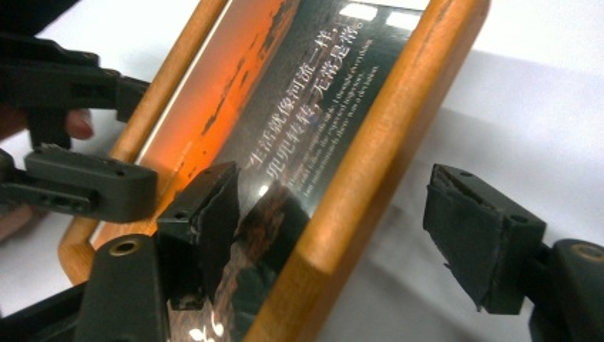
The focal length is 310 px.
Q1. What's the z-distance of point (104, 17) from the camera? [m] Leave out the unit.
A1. 0.325

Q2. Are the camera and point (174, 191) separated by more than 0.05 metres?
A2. yep

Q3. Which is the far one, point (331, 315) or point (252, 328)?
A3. point (331, 315)

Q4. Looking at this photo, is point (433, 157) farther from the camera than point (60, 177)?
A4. yep

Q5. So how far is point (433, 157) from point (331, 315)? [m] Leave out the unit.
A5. 0.075

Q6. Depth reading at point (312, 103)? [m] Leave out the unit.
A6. 0.106

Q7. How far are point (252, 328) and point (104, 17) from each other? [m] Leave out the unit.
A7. 0.369

